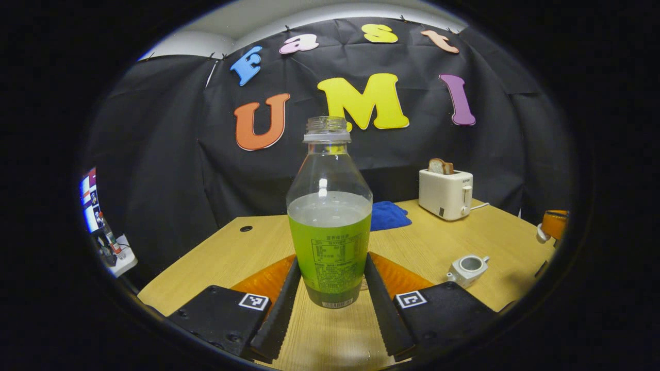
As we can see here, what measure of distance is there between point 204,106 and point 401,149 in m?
1.039

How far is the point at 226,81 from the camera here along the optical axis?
1.993 feet

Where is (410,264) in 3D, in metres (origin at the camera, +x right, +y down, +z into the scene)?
(0.160, 0.172, 0.262)

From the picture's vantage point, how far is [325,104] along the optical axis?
0.533 metres

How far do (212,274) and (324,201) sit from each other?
38.3cm

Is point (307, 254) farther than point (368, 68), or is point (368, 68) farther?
point (368, 68)

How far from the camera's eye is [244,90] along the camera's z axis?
59.4cm

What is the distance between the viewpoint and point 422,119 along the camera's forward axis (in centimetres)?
48.9

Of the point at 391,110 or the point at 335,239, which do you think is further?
the point at 391,110

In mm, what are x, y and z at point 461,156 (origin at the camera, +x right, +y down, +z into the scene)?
(552, -149, 508)

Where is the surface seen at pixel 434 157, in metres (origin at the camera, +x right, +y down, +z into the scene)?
(0.399, -0.130, 0.520)

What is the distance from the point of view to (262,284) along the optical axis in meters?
0.086

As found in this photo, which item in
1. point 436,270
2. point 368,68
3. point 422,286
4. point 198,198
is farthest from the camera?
point 198,198

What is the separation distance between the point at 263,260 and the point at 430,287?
0.364 metres

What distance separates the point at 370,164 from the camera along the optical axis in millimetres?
553

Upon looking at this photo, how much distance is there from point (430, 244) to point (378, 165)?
0.347m

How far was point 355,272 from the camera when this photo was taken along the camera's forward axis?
0.105m

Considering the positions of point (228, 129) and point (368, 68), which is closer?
point (368, 68)

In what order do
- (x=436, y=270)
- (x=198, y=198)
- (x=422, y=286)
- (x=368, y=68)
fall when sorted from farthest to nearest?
(x=198, y=198) → (x=368, y=68) → (x=436, y=270) → (x=422, y=286)

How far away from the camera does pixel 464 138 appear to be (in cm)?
48.7

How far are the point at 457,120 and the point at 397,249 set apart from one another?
620 millimetres

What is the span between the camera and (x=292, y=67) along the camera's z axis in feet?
1.734

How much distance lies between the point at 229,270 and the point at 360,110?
2.218ft
